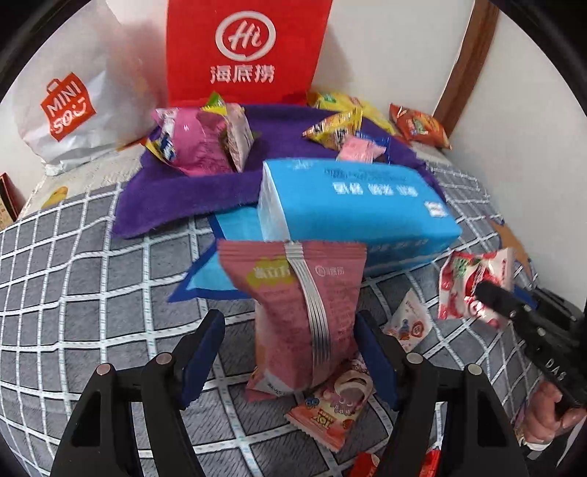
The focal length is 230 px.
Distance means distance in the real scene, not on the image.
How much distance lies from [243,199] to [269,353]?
12.7 cm

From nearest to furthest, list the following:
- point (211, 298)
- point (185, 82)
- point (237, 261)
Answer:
point (237, 261) < point (211, 298) < point (185, 82)

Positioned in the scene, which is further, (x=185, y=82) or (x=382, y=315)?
(x=185, y=82)

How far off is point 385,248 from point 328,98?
0.347m

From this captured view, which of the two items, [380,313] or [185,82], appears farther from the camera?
[185,82]

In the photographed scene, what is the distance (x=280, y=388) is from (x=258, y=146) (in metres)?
0.262

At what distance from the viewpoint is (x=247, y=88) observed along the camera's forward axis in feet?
0.877

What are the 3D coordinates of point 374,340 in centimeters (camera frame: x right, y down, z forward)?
(3.6, 3.6, 8.6)

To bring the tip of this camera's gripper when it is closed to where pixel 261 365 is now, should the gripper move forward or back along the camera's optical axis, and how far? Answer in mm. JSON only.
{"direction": "back", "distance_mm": 28}

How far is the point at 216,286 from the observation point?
0.149 meters

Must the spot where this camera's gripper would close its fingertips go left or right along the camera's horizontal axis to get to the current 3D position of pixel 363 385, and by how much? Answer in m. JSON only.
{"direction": "right", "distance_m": 0.041}

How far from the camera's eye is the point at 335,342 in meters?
0.098

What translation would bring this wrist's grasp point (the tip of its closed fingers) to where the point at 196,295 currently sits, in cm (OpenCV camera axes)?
(-6.3, -0.7, 1.2)

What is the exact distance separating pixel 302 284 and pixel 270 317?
0.064 ft

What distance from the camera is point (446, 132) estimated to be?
18.98 inches

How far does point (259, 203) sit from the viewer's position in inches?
7.22

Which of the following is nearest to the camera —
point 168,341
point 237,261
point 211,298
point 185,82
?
point 237,261

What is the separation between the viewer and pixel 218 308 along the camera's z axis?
5.53 inches

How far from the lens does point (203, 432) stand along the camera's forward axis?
0.091m

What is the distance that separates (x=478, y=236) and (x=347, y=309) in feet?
0.914

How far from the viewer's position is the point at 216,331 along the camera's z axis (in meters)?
0.099

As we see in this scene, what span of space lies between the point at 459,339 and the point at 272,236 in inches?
7.27

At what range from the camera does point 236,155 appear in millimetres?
194

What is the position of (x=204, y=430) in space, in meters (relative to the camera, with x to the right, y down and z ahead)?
(-0.048, 0.099, 0.091)

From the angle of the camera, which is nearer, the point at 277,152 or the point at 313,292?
the point at 313,292

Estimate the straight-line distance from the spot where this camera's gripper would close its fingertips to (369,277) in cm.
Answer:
7.8

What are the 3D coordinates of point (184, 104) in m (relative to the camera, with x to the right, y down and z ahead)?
(-0.159, -0.228, 0.259)
